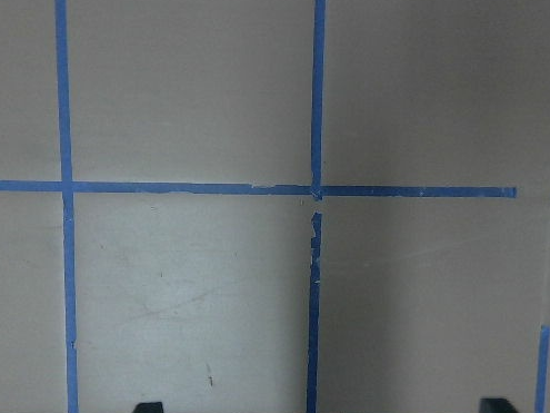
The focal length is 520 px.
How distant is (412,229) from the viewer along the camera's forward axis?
1.669ft

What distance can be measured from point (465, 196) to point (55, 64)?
0.411m

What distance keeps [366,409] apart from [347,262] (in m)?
0.155

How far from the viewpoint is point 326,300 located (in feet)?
1.681

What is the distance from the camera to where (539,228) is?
512mm

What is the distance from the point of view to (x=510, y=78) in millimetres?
499

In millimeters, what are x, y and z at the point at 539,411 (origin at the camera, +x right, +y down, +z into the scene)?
(276, 214, 528)

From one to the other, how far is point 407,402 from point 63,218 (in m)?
0.390

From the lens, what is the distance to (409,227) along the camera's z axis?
50.9 cm

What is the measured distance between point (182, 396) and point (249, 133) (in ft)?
0.893

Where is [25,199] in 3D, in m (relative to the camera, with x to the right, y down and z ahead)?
(-0.239, -0.006, 0.495)

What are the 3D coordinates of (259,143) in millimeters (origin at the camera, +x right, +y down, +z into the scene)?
(-15, -61, 498)

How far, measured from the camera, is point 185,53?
0.489 metres

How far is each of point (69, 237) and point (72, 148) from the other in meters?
0.085

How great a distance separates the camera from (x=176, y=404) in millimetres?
516

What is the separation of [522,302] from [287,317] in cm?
24.0

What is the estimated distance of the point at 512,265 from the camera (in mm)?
514

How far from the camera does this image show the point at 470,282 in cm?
51.4
